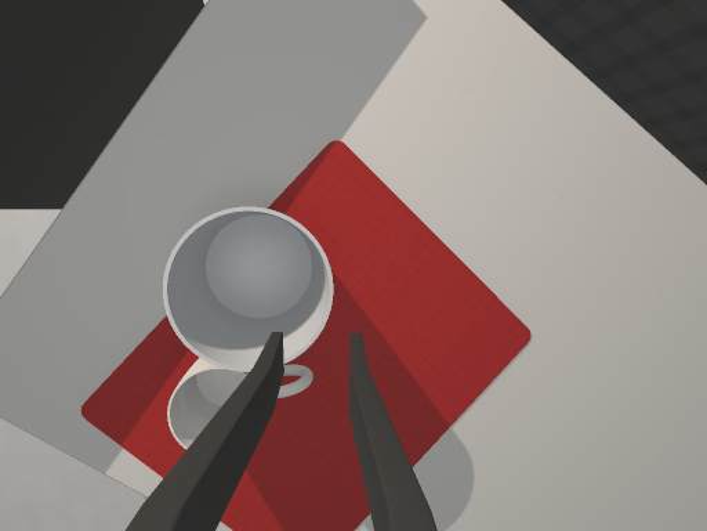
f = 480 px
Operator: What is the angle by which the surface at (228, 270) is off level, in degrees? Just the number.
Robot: 0
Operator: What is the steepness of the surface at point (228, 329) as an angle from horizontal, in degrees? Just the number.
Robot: 88
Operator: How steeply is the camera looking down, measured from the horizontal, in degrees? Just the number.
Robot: 79
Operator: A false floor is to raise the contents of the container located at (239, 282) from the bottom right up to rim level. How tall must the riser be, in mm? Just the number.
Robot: 135
